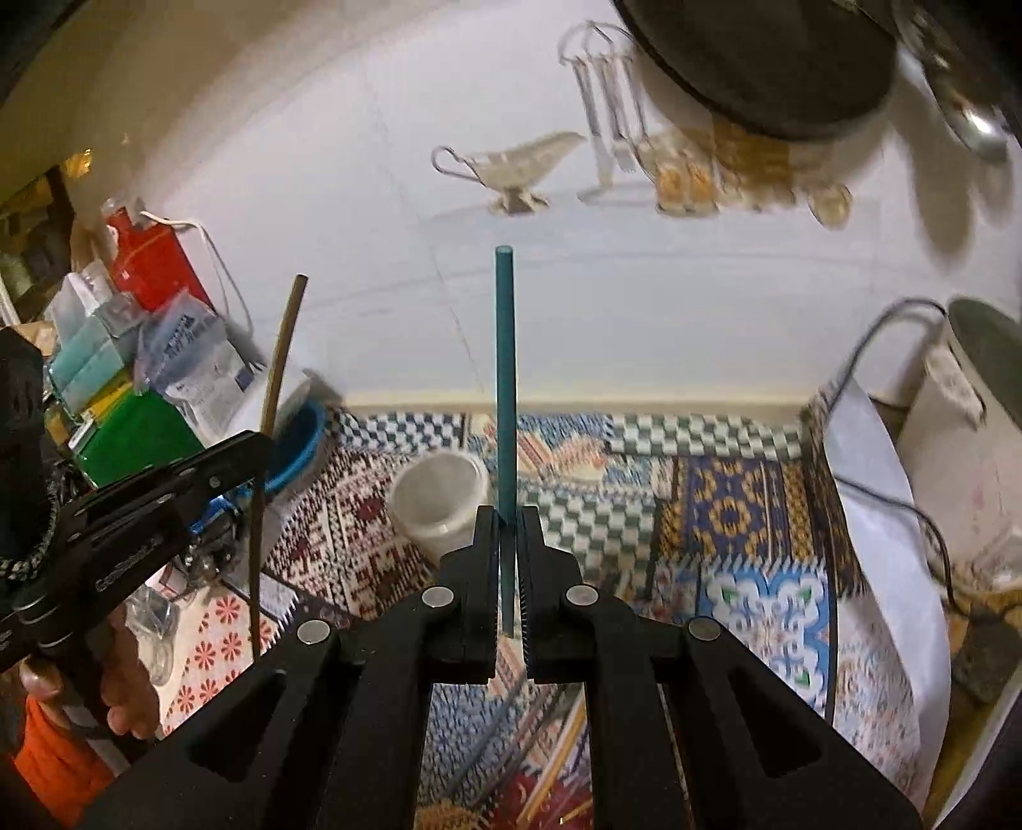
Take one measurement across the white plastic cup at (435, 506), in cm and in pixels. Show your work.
Physical span: about 8.6 cm
Endpoints: (403, 534), (485, 466)
Apparent span = sqrt((485 - 403)^2 + (534 - 466)^2) = 107 px
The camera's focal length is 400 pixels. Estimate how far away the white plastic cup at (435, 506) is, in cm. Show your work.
Distance from the camera = focal length * physical span / apparent span = 400 * 8.6 / 107 = 32.1 cm
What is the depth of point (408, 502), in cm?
33.7
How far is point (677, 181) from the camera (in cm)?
24.6
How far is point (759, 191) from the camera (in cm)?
22.4
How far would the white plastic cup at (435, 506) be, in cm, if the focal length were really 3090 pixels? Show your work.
Distance from the camera = focal length * physical span / apparent span = 3090 * 8.6 / 107 = 248.4 cm
